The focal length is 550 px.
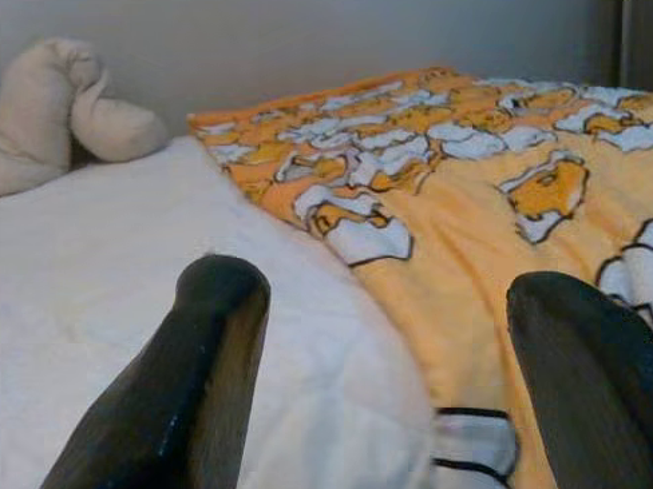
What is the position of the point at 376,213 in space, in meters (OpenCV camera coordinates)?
(0.063, -0.039, 0.683)

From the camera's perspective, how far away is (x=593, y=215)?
0.580m

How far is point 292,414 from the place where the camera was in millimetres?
439

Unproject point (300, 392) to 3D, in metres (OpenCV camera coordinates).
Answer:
(-0.022, 0.123, 0.458)

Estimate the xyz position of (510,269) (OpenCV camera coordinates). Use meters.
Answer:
(0.169, 0.023, 0.498)

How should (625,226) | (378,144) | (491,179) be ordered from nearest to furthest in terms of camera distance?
(625,226)
(491,179)
(378,144)

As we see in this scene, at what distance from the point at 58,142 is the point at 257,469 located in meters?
1.097

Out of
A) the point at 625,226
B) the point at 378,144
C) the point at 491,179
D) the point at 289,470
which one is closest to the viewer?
the point at 289,470

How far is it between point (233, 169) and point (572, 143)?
1.884ft

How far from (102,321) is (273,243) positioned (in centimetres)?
22.6

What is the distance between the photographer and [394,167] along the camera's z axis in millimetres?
845

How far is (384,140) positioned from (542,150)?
306 millimetres

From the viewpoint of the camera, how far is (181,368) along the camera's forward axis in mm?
67

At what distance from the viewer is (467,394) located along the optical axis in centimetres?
41.4

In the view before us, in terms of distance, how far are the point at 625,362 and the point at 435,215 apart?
0.571 m

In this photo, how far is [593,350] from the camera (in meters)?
0.074

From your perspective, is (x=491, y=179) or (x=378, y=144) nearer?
(x=491, y=179)

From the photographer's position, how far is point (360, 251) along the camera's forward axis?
1.901ft

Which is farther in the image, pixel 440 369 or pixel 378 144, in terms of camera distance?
pixel 378 144

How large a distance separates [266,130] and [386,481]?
966mm

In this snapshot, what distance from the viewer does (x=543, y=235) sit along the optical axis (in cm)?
56.3

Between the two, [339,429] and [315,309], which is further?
[315,309]

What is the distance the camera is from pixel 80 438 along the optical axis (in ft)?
0.207
